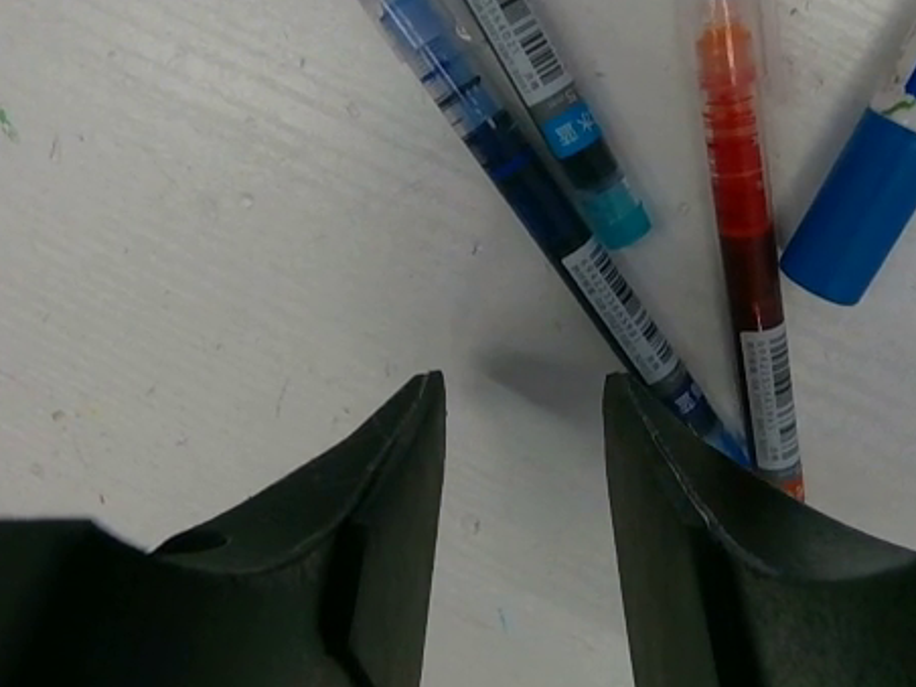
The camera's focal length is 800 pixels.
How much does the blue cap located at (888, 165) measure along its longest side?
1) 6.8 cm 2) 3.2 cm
2
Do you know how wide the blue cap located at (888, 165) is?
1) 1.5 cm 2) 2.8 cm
1
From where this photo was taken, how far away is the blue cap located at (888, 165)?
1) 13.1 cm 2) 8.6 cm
1
